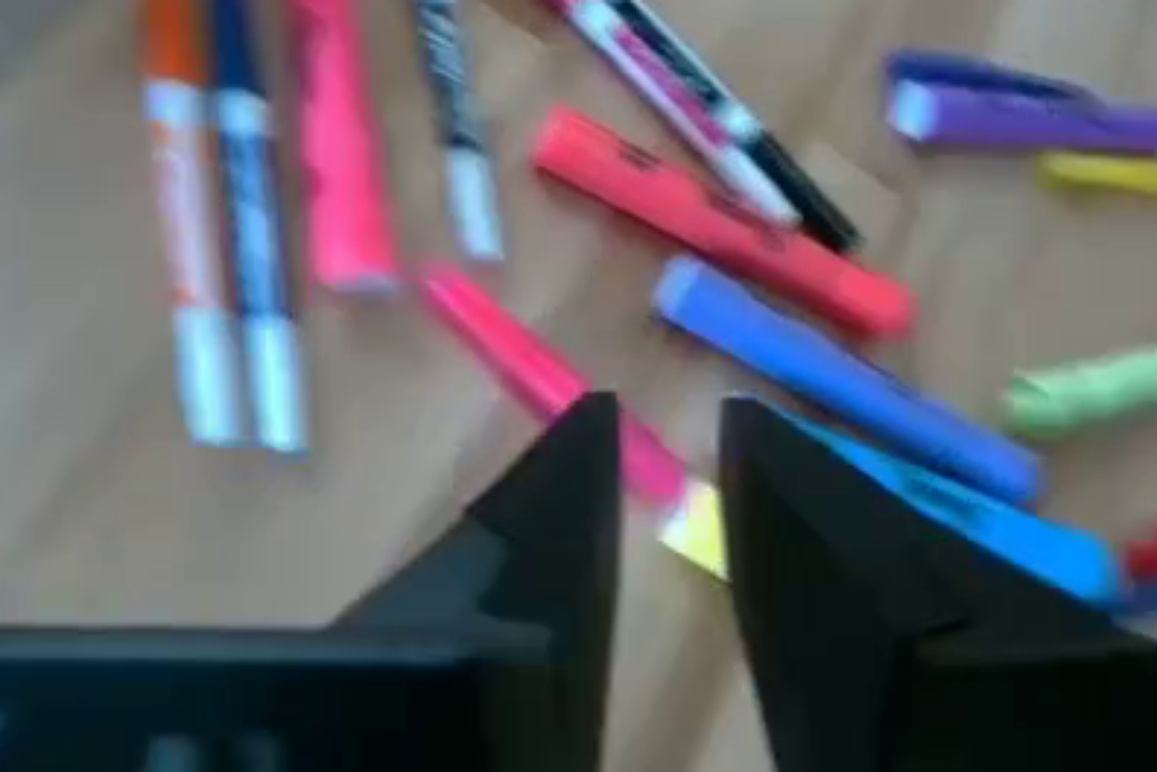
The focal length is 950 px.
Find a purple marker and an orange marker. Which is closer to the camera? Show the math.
Purple marker: pixel (959, 115), depth ≈ 31.0 cm
Orange marker: pixel (588, 156), depth ≈ 26.1 cm
Depths: 26.1 < 31.0
Closer to the camera: orange marker
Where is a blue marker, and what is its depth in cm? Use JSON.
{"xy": [246, 124], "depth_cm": 23.7}
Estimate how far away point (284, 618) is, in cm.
20.9
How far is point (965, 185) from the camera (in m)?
0.321
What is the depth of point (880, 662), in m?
0.063
